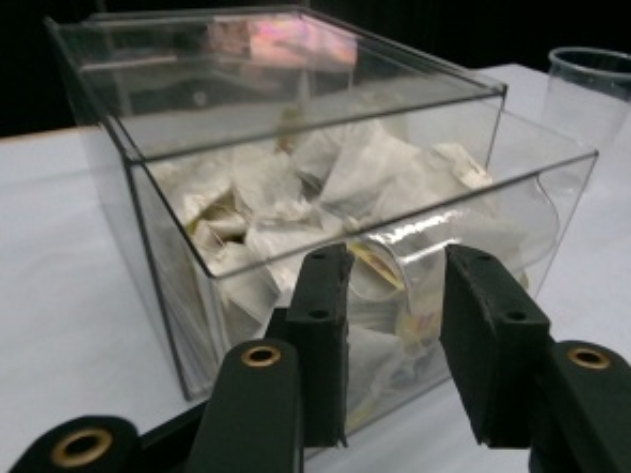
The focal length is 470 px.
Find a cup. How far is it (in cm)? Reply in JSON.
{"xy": [602, 78], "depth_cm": 30.5}
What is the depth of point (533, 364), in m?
0.07
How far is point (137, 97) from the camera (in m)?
0.28
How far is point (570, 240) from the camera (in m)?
0.31
